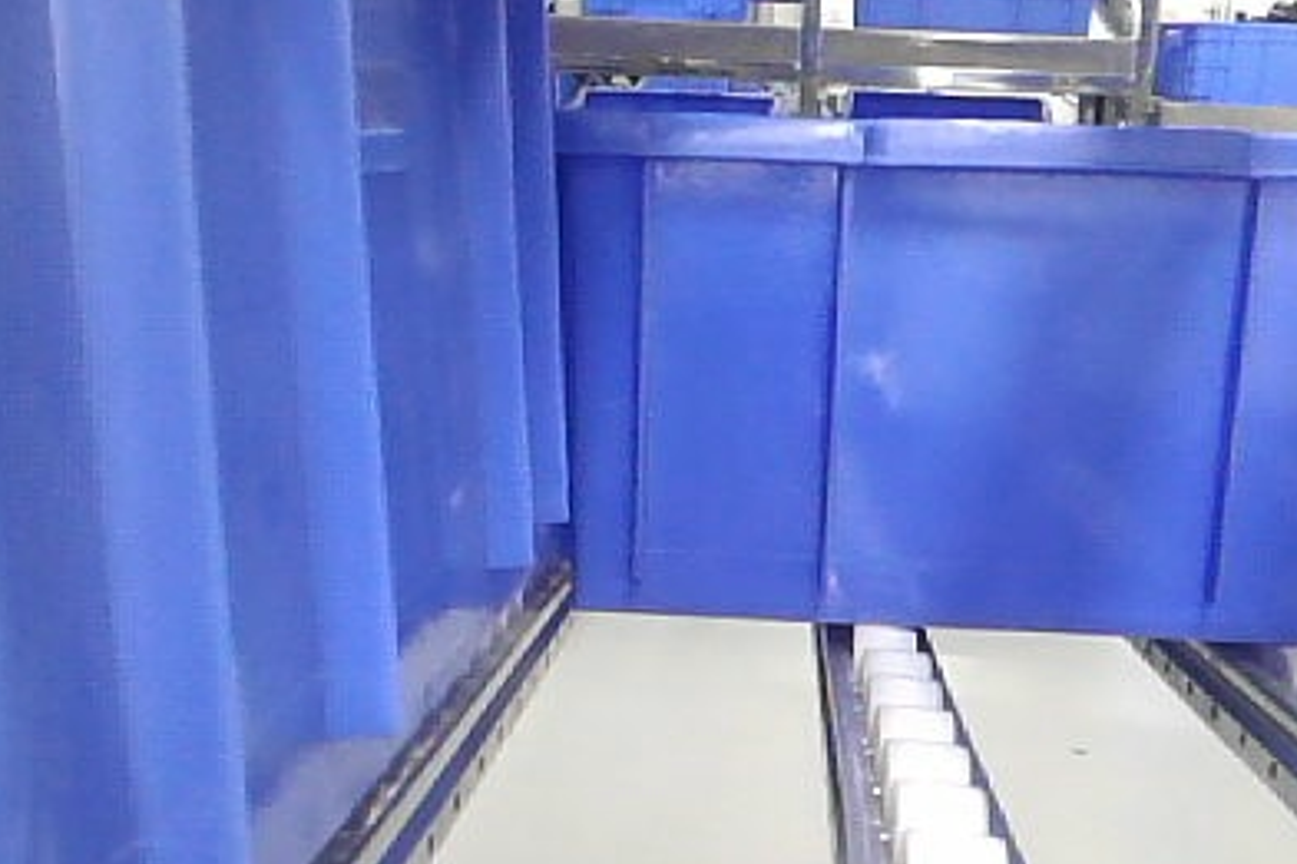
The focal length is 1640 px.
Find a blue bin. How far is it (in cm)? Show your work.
Location: (1232, 438)
Opposite edges: (1048, 627), (1069, 131)
Span in pixels = sqrt((1069 - 1048)^2 + (627 - 131)^2) = 496 px
Physical span: about 17.5 cm
Depth = focal length * physical span / span in pixels = 1640 * 17.5 / 496 = 57.9 cm
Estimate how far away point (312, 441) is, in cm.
27.0
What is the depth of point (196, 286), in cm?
19.7
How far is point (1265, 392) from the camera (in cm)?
55.6
